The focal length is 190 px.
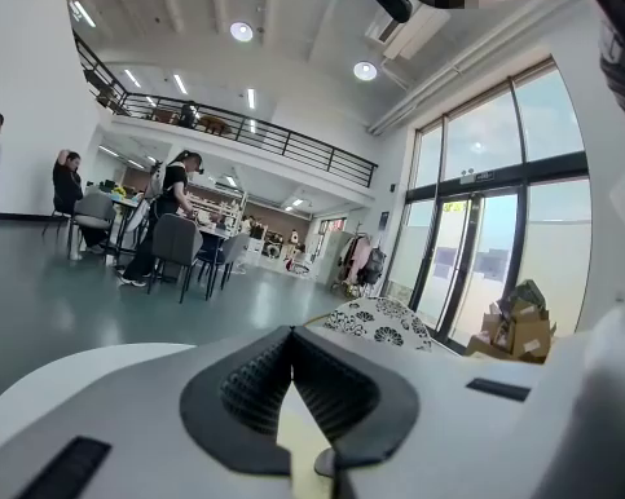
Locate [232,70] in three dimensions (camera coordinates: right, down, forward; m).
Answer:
(-1.762, -4.236, 3.260)

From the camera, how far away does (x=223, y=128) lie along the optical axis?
12.501 feet

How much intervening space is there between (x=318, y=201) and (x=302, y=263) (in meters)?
1.794

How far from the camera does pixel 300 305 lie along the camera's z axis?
271.7 cm

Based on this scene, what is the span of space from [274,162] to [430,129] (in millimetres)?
3613

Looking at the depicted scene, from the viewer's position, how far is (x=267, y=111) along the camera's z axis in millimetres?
4100

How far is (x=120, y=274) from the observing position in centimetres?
144.8

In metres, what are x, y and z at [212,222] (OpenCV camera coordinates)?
(-1.241, -0.323, 2.223)

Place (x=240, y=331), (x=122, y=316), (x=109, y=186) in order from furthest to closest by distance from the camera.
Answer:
1. (x=109, y=186)
2. (x=240, y=331)
3. (x=122, y=316)

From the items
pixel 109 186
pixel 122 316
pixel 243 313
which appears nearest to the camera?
pixel 122 316

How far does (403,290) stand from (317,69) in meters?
5.447

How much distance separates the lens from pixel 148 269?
4.987 ft

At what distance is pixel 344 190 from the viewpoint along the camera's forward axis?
4674mm

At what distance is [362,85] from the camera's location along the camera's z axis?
395.1cm

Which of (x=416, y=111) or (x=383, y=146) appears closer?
(x=416, y=111)

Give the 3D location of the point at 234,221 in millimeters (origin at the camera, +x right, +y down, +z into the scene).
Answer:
(-1783, -634, 4228)

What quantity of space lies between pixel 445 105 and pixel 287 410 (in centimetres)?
490.1

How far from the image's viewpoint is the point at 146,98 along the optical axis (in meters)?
2.998

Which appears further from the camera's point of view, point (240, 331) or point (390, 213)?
point (390, 213)

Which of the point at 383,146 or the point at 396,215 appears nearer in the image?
the point at 396,215

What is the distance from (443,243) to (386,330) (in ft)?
10.426

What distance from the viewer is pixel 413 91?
3181 mm

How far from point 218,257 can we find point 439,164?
4114 mm
